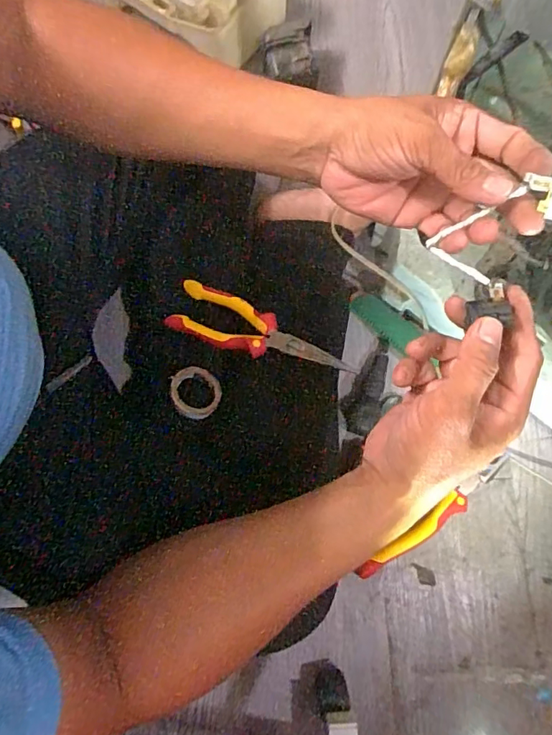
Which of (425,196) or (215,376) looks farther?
(215,376)

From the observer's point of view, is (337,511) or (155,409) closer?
(337,511)

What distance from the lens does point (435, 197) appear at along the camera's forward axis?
32.5cm

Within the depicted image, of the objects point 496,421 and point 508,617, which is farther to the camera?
point 508,617

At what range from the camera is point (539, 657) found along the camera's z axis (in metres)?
0.511

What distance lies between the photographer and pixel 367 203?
33.2 centimetres

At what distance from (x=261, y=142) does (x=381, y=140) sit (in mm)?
86

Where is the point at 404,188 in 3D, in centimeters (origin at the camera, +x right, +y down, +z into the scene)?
(8.5, -12.0, 32.8)

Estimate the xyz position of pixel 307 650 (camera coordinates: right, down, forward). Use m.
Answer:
(0.032, 0.294, 0.526)

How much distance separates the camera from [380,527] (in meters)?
0.304

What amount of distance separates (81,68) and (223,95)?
0.324 feet

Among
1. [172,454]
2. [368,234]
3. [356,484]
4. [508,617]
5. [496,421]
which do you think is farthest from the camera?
[368,234]

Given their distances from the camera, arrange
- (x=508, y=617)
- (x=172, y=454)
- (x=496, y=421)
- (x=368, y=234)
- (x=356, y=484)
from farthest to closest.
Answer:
(x=368, y=234), (x=508, y=617), (x=172, y=454), (x=356, y=484), (x=496, y=421)

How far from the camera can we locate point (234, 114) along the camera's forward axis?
32.5 cm

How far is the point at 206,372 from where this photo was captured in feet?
1.669

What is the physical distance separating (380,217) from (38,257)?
0.337m

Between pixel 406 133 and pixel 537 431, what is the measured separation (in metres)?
0.406

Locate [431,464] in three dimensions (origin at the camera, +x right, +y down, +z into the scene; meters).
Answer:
(0.089, 0.055, 0.288)

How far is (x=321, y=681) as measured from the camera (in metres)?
0.499

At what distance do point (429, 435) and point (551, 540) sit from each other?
0.359m

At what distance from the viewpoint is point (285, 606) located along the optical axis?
0.321 metres

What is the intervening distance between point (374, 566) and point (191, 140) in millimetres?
433

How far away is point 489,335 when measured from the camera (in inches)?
11.29
